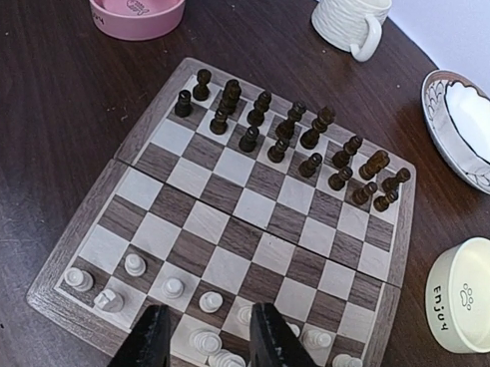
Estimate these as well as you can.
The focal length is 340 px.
* **approach-axis distance from fingertips to the cream mug seen at (352, 11):** 36.6 centimetres
* **camera-to-checked wooden board seen at (222, 218) distance:** 27.1 centimetres
* **end effector lateral offset to the patterned plate seen at (487, 183):** right by 35.0 centimetres
* **lateral correction for the cream mug seen at (352, 11):** right
* **left or right from the fingertips to the checked wooden board seen at (222, 218):** right
* **Own-frame vertical fingertip shift toward the cream mug seen at (352, 11):** up
